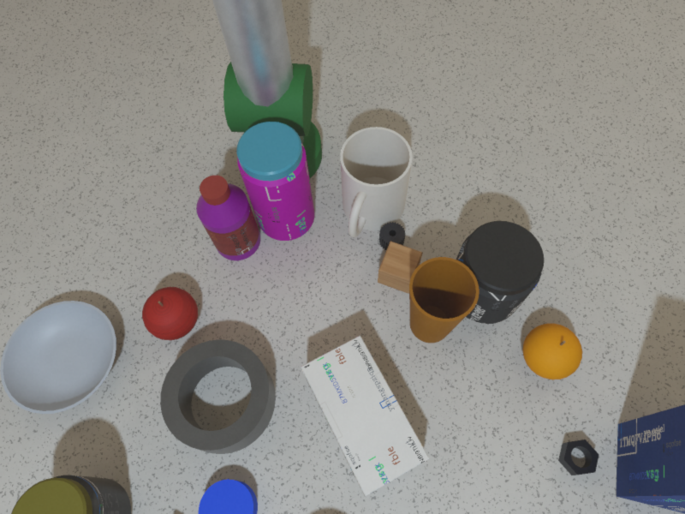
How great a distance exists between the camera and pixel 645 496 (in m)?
0.488

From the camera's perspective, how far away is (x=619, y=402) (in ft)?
1.905

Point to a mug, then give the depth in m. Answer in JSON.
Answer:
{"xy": [374, 166], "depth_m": 0.683}

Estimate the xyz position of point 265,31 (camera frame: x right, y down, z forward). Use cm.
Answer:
(-7.2, -21.0, 49.3)

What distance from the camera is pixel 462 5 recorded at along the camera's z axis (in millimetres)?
839

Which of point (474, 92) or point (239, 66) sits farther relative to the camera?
point (474, 92)

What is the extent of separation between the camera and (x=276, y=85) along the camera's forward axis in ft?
1.841

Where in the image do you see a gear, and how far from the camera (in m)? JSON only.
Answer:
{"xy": [391, 235], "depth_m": 0.665}

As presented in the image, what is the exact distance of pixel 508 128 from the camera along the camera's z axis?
29.02 inches

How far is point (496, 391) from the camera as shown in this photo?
1.933 feet

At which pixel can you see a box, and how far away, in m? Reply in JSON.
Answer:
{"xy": [364, 415], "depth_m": 0.518}

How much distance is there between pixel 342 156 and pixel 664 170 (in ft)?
1.437

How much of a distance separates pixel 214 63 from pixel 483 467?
664 mm

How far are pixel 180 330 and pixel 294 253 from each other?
0.549ft

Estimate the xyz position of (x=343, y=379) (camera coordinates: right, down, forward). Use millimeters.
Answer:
(1, 124, 533)

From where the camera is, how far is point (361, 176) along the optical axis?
0.697m

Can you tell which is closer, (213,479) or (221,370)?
(213,479)

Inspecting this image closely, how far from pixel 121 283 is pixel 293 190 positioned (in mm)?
258

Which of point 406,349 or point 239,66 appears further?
point 406,349

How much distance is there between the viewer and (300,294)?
64.3 cm
